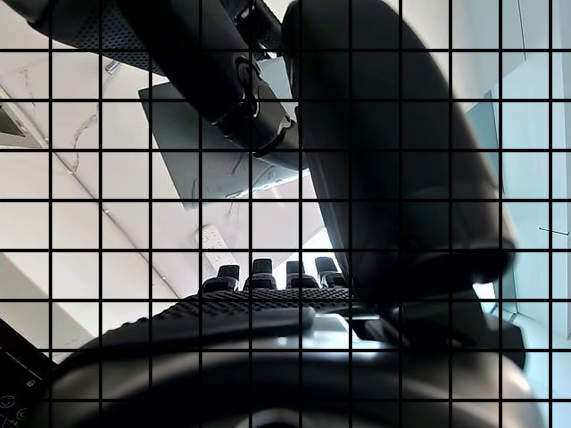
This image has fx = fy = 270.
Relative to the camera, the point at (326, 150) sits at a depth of 6 cm.
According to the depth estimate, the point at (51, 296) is 27 cm from the camera.
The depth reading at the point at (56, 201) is 45 cm.
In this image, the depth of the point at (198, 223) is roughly 85 cm.
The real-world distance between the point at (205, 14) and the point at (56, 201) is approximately 51 cm.
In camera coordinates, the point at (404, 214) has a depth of 5 cm.
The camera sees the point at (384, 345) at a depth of 5 cm.
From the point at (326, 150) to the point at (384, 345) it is 4 cm.
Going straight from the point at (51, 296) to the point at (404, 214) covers 35 cm.
